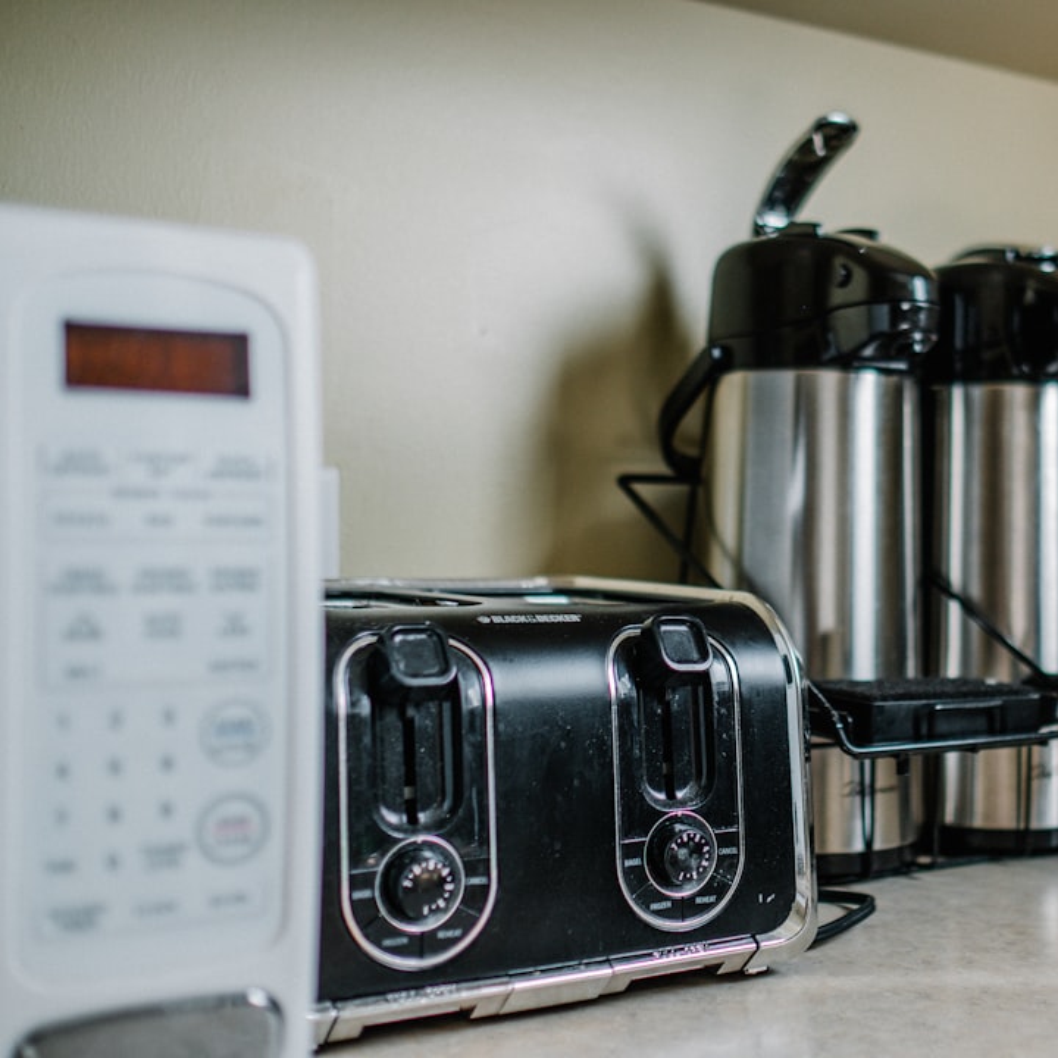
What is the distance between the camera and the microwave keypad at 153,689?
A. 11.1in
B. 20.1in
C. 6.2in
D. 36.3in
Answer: D
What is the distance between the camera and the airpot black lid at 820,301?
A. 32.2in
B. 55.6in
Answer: B
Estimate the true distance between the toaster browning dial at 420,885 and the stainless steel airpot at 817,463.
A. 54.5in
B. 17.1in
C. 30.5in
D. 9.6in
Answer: B
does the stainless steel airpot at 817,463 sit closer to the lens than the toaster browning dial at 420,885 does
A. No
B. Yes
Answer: A
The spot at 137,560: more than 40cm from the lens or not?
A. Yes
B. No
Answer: A
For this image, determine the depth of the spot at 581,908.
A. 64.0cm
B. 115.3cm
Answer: B
